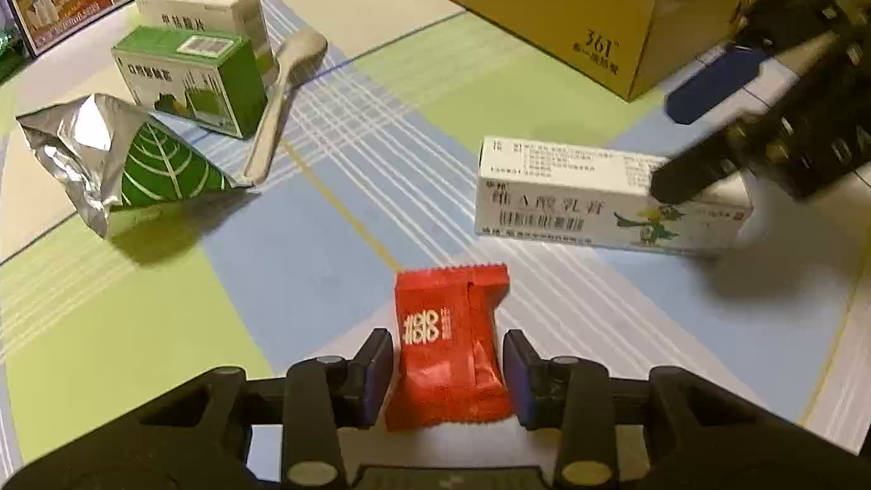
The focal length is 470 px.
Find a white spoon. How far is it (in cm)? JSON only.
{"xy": [302, 46], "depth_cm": 29.6}
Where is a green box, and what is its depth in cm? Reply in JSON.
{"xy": [204, 77], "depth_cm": 22.7}
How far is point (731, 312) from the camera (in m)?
0.191
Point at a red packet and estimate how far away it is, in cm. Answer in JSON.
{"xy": [448, 369], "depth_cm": 15.3}
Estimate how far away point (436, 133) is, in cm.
26.4
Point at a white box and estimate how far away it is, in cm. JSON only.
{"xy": [539, 190], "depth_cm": 19.0}
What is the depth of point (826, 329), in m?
0.182
